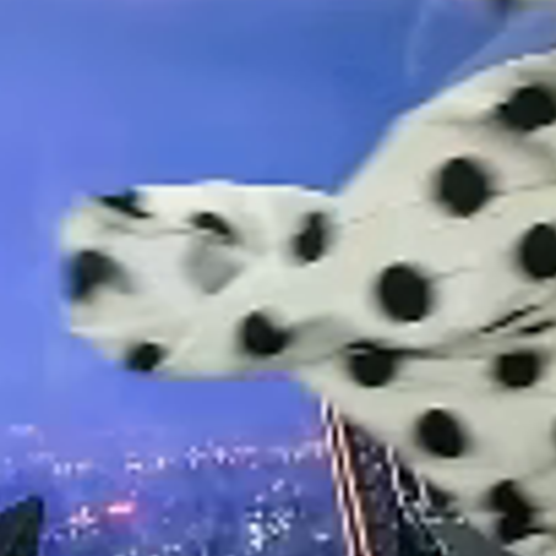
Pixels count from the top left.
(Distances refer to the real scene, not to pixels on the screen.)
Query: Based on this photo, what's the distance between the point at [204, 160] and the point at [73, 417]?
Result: 15.5 centimeters
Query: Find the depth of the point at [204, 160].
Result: 64.9 centimeters
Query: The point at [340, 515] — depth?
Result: 61.1 centimeters
